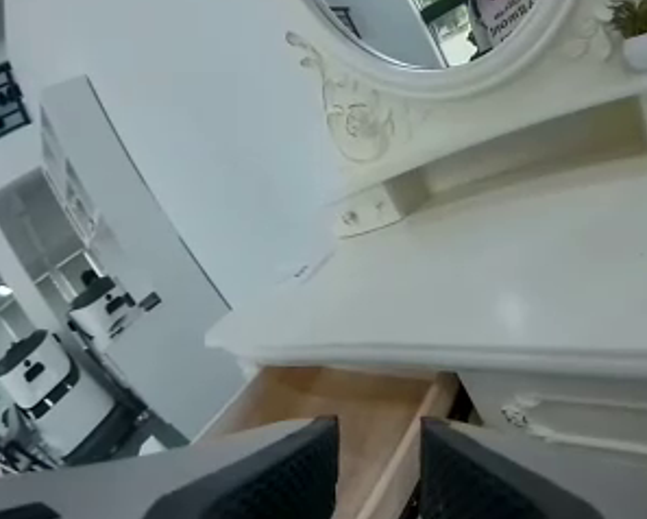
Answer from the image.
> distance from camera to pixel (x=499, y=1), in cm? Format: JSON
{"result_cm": 36.3}
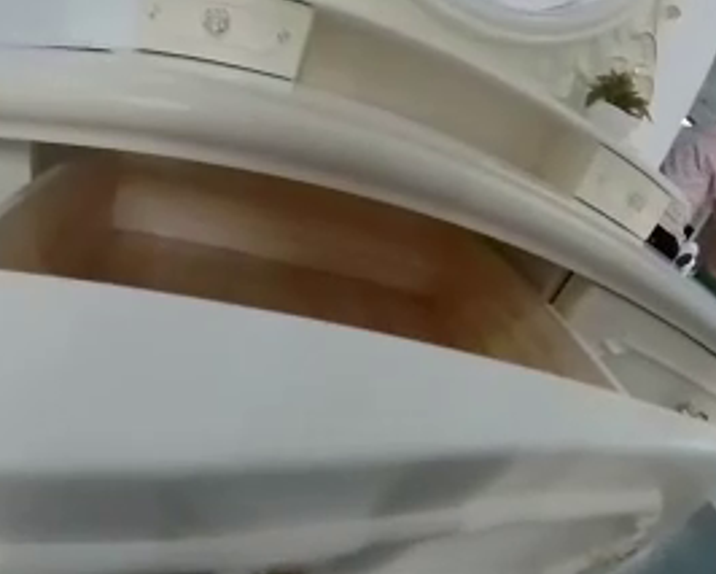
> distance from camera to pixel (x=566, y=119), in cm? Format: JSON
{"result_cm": 50.6}
